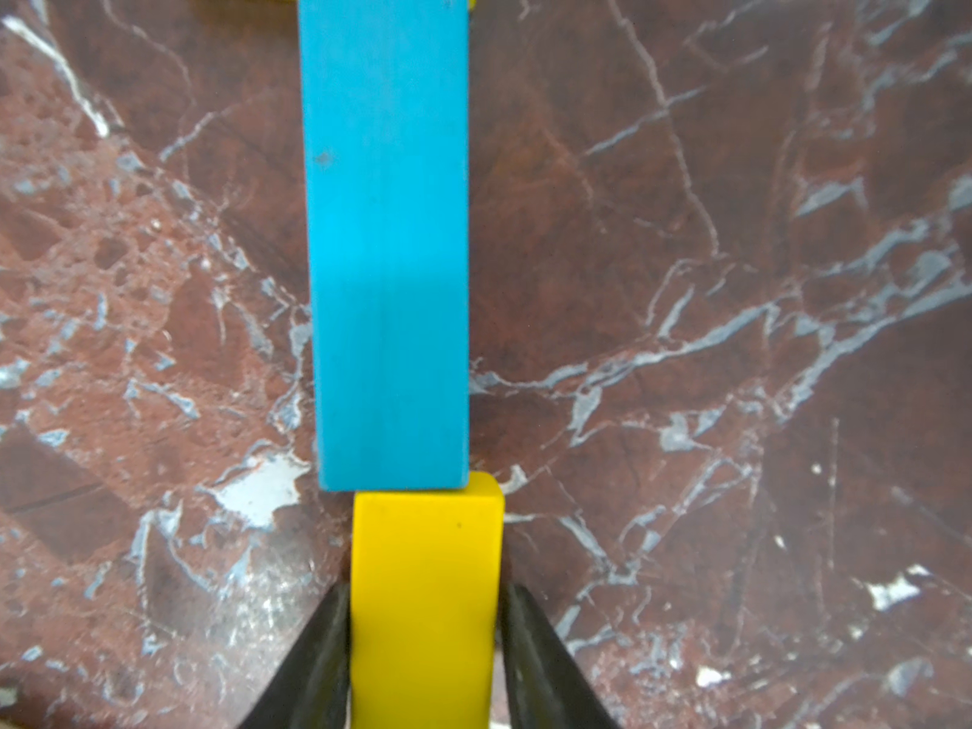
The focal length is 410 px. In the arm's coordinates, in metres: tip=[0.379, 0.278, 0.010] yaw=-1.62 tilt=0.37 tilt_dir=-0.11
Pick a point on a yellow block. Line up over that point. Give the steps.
Yellow block: pixel (424, 588)
Going straight down, the gripper lands at: (429, 599)
Offset right in the picture: about -0.002 m
Offset up in the picture: about 0.012 m
Picture right, in the arm's axes = (cos(yaw), sin(yaw)) = (cos(-1.62), sin(-1.62)) = (-0.049, -0.999)
Picture up, in the arm's axes = (-sin(yaw), cos(yaw)) = (0.999, -0.049)
Move = offset right * picture right + offset up * picture up = -0.002 * (-0.049, -0.999) + 0.012 * (0.999, -0.049) = (0.012, 0.001) m
Goal = tip + move = (0.379, 0.278) + (0.012, 0.001) = (0.391, 0.279) m
Length of the move = sqrt(0.012^2 + 0.001^2) = 0.012 m
Lined up already (within 0.02 m)? 0.012 < 0.02, so yes
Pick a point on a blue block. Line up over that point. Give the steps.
Blue block: pixel (384, 51)
Going straight down, the gripper lands at: (429, 599)
Offset right in the picture: about -0.010 m
Offset up in the picture: about 0.104 m
Picture right, in the arm's axes = (cos(yaw), sin(yaw)) = (cos(-1.62), sin(-1.62)) = (-0.049, -0.999)
Picture up, in the arm's axes = (-sin(yaw), cos(yaw)) = (0.999, -0.049)
Move = offset right * picture right + offset up * picture up = -0.010 * (-0.049, -0.999) + 0.104 * (0.999, -0.049) = (0.104, 0.005) m
Goal = tip + move = (0.379, 0.278) + (0.104, 0.005) = (0.483, 0.283) m
Length of the move = sqrt(0.104^2 + 0.005^2) = 0.104 m
Lined up already (within 0.02 m)? 0.104 >= 0.02, so no
